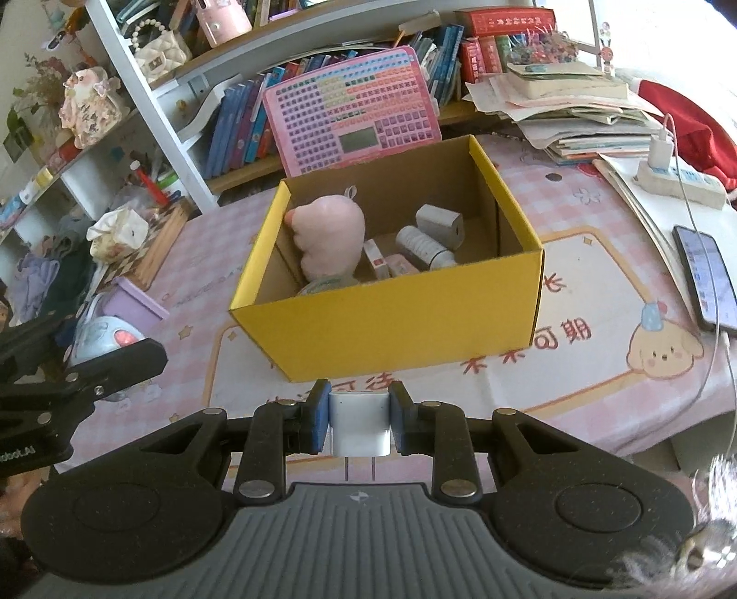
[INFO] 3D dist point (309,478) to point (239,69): 36.3 in
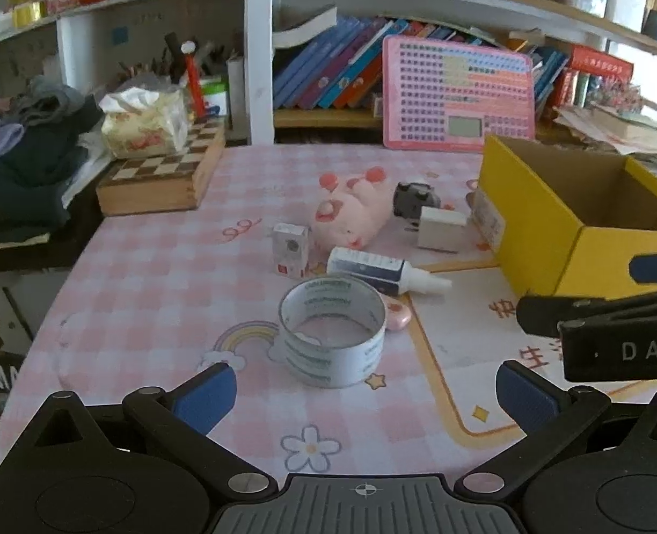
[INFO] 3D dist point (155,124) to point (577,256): 20.9 in
